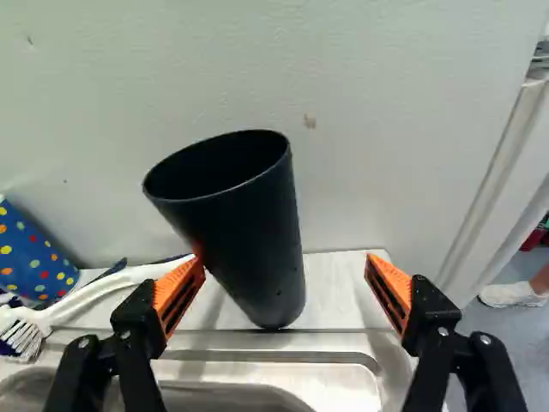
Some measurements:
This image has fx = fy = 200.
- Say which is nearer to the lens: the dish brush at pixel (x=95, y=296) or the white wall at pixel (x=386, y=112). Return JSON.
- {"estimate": "white wall"}
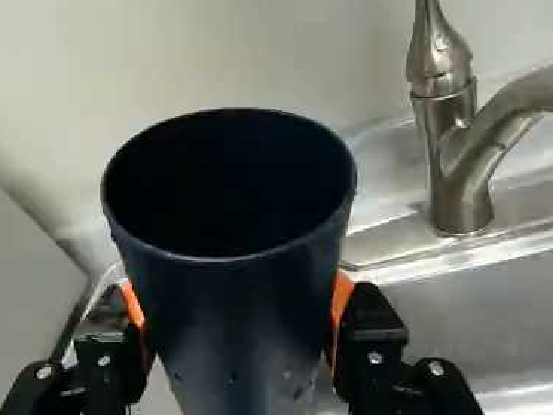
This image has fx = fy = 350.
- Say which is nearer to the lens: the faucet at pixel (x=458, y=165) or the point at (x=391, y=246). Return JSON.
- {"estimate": "faucet at pixel (x=458, y=165)"}
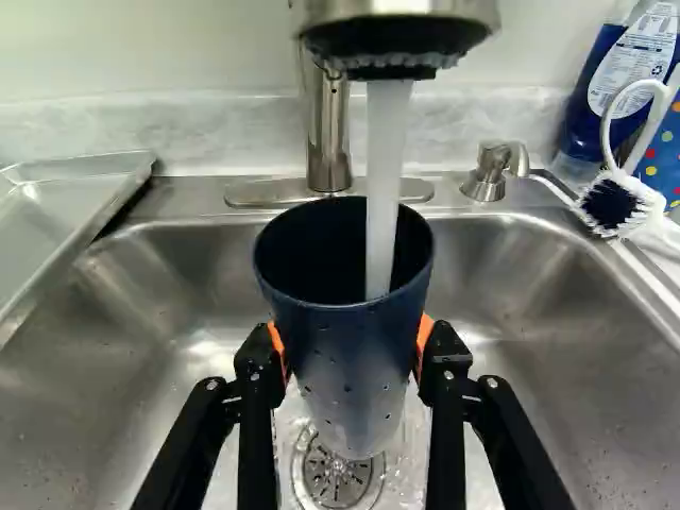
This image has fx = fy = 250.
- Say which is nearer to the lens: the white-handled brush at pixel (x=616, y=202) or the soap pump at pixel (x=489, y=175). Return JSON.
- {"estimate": "white-handled brush"}
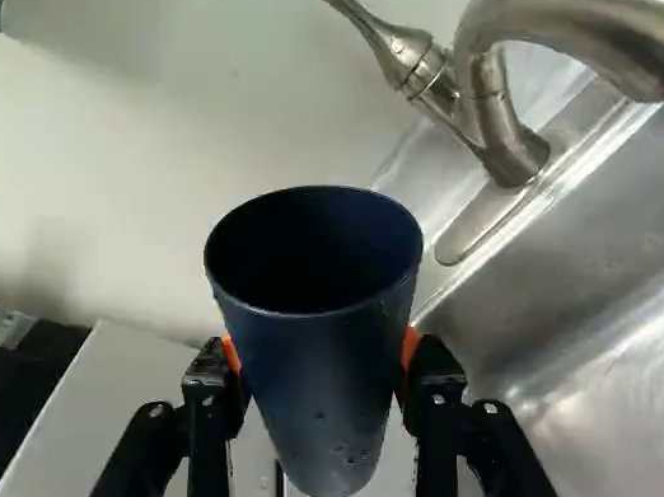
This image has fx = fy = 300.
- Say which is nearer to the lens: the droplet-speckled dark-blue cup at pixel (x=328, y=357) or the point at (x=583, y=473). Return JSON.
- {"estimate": "droplet-speckled dark-blue cup at pixel (x=328, y=357)"}
